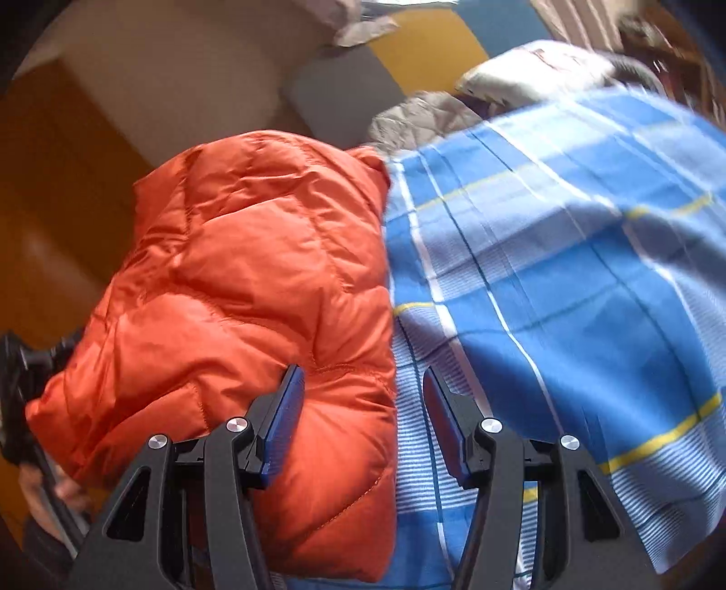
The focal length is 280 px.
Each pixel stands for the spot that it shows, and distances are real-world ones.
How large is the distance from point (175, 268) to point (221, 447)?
0.323ft

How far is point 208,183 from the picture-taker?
143 mm

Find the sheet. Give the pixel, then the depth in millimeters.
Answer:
(567, 282), 161 millimeters

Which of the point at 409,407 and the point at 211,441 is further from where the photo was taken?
the point at 409,407

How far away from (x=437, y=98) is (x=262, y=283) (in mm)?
840

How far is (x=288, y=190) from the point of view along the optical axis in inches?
6.09

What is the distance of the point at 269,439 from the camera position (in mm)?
70

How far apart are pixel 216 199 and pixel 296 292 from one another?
81 mm

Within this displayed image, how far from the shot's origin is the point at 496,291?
19.9 cm

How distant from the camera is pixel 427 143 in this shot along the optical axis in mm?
683

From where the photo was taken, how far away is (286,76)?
72.3 cm

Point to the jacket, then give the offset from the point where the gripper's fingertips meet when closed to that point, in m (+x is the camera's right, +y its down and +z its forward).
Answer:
(245, 282), offset (-0.054, -0.046, -0.010)

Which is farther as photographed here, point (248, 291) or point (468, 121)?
point (468, 121)

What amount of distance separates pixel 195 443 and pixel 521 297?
0.682ft

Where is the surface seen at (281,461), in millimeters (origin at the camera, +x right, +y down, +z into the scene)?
(-26, 50, 76)

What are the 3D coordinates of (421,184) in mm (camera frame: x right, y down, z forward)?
(79, -159, 346)

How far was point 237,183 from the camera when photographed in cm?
14.8

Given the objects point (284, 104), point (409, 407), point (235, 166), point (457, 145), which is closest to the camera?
point (235, 166)

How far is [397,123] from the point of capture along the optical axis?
664mm
